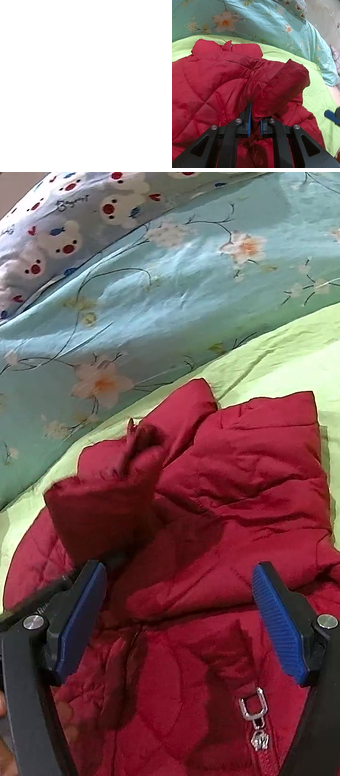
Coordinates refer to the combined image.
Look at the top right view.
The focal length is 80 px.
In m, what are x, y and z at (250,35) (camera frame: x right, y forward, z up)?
(-0.025, 0.318, 0.220)

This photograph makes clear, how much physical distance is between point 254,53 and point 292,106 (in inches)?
8.15

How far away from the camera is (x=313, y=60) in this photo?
21.66 inches

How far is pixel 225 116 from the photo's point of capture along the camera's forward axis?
12.5cm

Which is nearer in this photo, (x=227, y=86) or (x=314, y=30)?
(x=227, y=86)

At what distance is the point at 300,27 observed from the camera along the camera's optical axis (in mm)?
363

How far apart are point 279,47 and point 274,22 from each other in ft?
0.489

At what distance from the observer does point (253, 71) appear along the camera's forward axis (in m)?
0.178

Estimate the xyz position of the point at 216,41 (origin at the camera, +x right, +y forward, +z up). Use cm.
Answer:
(-15.9, 26.6, 17.4)

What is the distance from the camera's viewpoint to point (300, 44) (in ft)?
1.429

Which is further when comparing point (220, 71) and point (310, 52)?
point (310, 52)

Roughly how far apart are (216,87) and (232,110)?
0.177 feet

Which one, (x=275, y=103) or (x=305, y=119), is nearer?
(x=275, y=103)

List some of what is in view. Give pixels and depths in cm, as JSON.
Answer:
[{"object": "red quilted jacket", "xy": [210, 82], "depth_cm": 13.3}, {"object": "lime-green sheet", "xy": [285, 53], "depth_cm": 41.2}]

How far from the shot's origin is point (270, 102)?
3.14 inches

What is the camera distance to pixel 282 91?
0.074 metres

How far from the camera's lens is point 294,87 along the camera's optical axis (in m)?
0.071

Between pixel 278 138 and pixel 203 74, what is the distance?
0.166 metres
